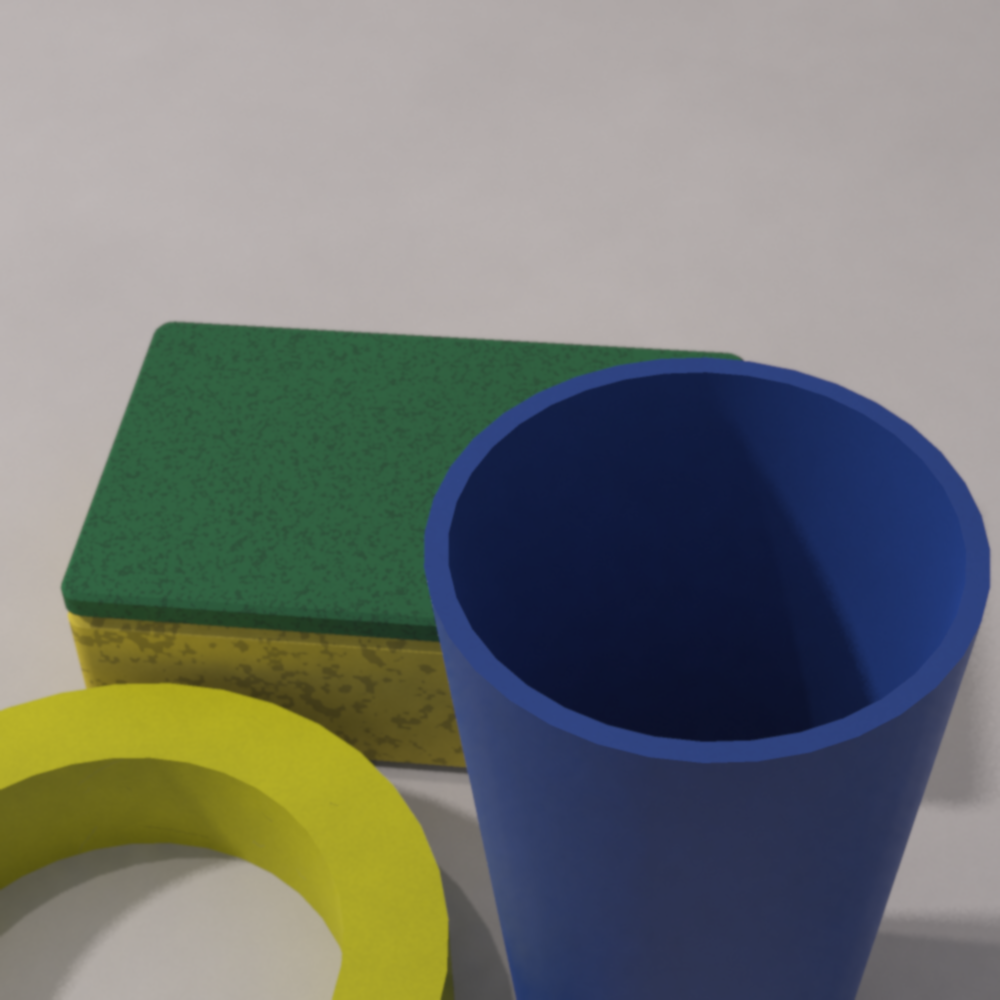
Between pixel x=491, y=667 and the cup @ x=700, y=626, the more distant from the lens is the cup @ x=700, y=626.
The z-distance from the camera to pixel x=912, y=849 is 14.6 inches.
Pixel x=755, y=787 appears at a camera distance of 9.6 inches.
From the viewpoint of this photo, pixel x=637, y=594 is 12.2 inches away.
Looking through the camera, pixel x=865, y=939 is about 11.5 inches away.
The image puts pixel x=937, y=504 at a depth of 10.7 inches.
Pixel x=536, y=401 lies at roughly 11.2 inches from the camera.
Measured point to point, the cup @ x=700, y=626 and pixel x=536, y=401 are 2.0 inches apart.
